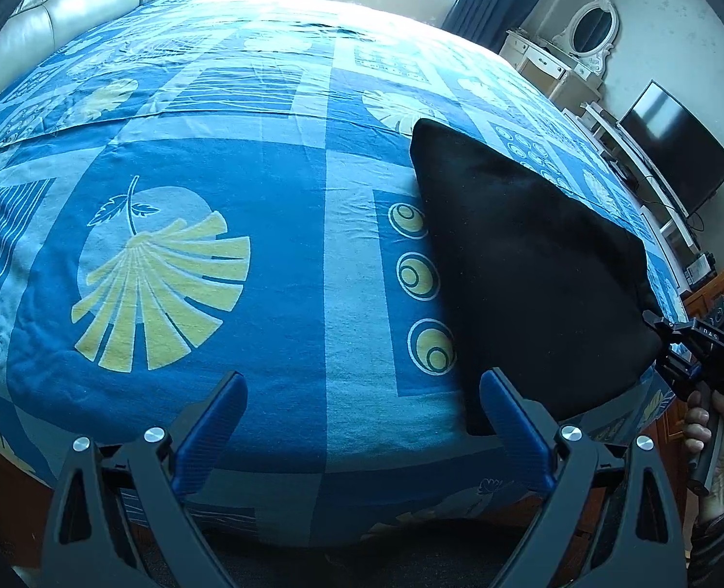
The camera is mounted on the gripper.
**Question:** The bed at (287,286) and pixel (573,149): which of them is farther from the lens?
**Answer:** Pixel (573,149), by depth.

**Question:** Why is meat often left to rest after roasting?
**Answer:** Resting lets the juices settle back into the meat so that less runs out when it is cut.

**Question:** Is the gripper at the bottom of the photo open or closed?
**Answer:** It is open.

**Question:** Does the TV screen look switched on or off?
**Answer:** The TV screen looks switched off.

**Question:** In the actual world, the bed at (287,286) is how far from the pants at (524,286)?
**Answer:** Close to 6.0 in.

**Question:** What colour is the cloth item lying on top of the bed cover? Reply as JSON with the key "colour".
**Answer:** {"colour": "black"}

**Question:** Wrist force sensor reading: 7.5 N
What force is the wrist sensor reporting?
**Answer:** The wrist sensor is reporting a force of 7.5 N.

